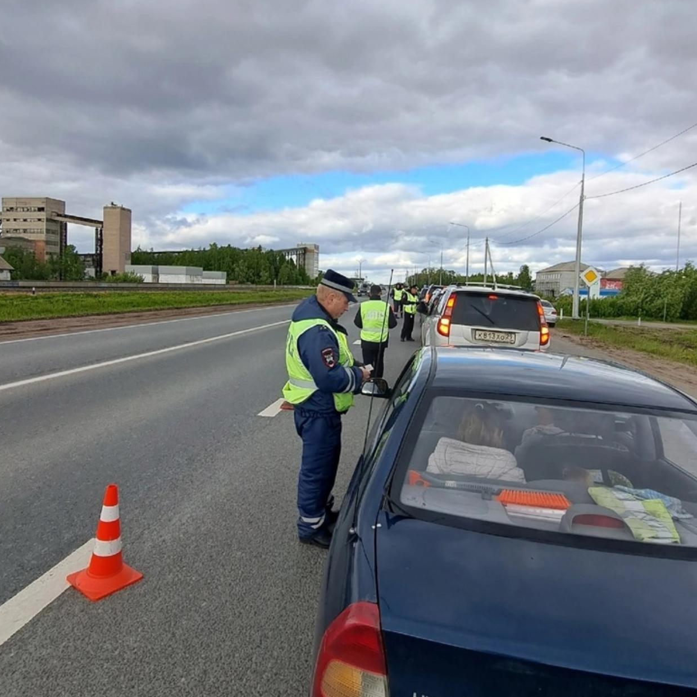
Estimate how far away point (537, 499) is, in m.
2.46
